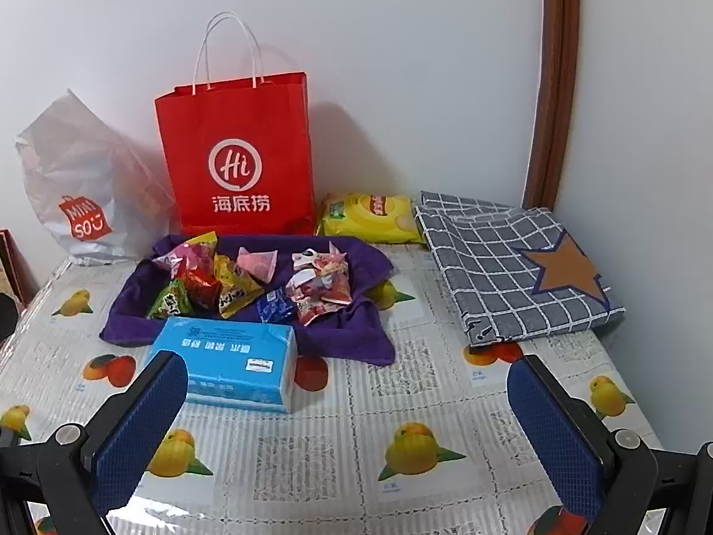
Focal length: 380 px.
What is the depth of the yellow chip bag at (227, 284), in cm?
51.2
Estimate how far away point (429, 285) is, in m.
0.540
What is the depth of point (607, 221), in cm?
51.7
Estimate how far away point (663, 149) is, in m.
0.366
